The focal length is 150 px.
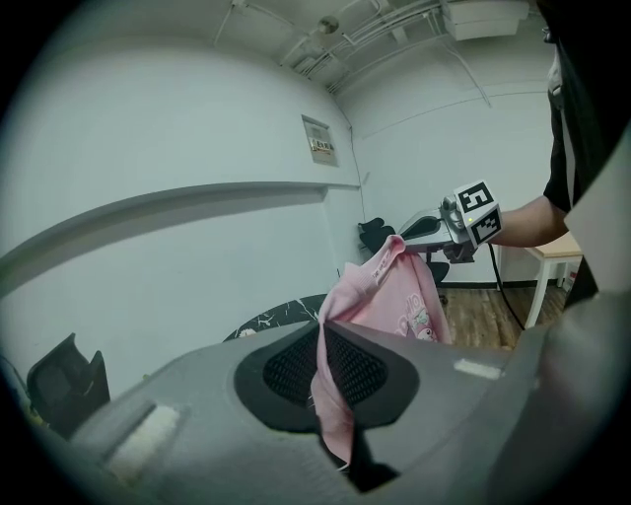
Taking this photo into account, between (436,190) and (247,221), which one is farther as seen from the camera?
(436,190)

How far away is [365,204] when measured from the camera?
192.2cm

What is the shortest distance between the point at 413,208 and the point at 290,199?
4.631 feet

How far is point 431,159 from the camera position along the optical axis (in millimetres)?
1279

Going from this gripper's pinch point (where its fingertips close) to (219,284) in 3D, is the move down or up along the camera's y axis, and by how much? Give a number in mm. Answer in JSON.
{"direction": "down", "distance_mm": 172}

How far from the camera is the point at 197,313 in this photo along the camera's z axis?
2.268 ft

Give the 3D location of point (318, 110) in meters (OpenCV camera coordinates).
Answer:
(0.008, -1.584, 1.361)

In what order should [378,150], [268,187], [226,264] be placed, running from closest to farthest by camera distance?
1. [226,264]
2. [268,187]
3. [378,150]

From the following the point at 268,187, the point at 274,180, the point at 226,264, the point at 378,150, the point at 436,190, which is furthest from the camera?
the point at 378,150

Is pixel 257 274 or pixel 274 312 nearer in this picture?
pixel 274 312

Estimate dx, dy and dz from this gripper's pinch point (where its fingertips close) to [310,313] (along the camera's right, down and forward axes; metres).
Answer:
(-0.047, 0.258, 0.565)

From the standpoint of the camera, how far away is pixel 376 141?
62.96 inches

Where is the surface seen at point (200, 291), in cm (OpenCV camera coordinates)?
(-68.9, 25.6, 72.3)

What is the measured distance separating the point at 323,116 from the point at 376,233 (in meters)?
1.525

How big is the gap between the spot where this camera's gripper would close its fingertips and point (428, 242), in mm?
230

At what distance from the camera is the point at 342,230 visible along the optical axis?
1630 mm

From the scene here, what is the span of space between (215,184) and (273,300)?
87.4cm

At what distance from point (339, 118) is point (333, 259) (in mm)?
1897

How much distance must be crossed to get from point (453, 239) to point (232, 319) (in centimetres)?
111.7

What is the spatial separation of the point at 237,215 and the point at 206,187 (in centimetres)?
26.9

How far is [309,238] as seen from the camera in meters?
1.378

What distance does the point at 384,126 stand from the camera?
1474mm

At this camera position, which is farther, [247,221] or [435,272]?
[435,272]

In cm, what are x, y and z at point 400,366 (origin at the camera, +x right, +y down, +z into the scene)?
(3.5, 5.0, 4.8)

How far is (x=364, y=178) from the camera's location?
6.022 feet

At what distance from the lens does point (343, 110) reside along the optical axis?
1.699 metres

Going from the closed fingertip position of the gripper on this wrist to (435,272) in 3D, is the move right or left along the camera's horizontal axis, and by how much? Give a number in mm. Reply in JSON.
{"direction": "right", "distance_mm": 1075}
